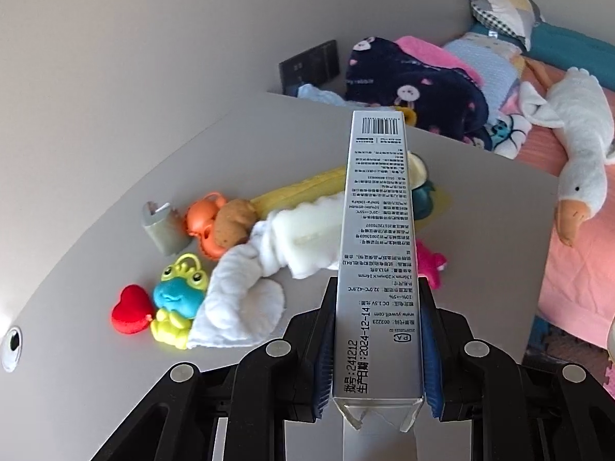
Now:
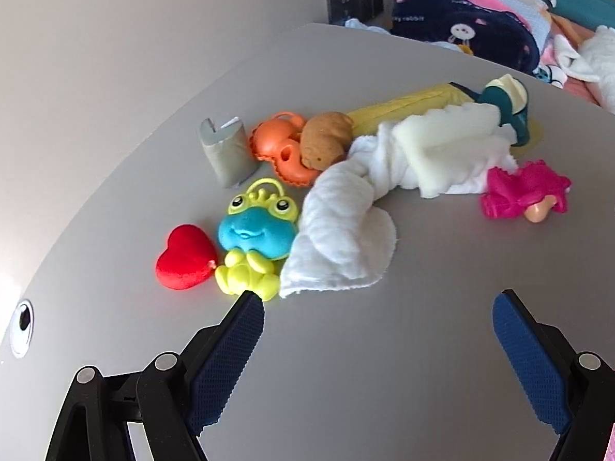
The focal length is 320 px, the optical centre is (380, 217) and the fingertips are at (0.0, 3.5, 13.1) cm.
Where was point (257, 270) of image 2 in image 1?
[177, 326]
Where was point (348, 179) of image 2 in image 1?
[239, 262]
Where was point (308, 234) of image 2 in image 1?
[205, 303]
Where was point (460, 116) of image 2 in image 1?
[328, 208]
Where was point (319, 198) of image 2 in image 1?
[216, 276]
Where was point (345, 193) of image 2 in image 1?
[234, 274]
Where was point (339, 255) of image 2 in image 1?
[222, 322]
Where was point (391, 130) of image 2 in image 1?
[272, 221]
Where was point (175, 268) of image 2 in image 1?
[123, 318]
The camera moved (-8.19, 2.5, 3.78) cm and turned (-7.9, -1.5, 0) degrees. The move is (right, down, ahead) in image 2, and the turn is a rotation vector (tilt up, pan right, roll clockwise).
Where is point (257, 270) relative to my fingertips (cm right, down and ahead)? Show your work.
Match in image 1: (177, 326)
Lens distortion: too large to triangulate
Depth by eye ≈ 18.2 cm
Right of the camera ≈ -7.4 cm
Down from the camera ≈ 3.3 cm
Offset = (right, down, depth) - fingertips = (-7.4, 3.3, 18.2) - (0.0, 3.5, 13.1) = (-7.4, -0.2, 5.1) cm
Between the fingers? no
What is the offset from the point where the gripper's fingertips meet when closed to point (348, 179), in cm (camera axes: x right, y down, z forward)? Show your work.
Match in image 1: (239, 262)
Lens distortion: too large to triangulate
Depth by eye ≈ 19.0 cm
Right of the camera = (x - centre x) · depth / focal length = (348 - 380) · 19.0 / 320 = -1.9 cm
Down from the camera = (y - centre y) · depth / focal length = (179 - 217) · 19.0 / 320 = -2.3 cm
Offset = (right, down, depth) - fingertips = (-1.9, -2.3, 19.0) - (0.0, 3.5, 13.1) = (-1.9, -5.8, 5.9) cm
Between the fingers? no
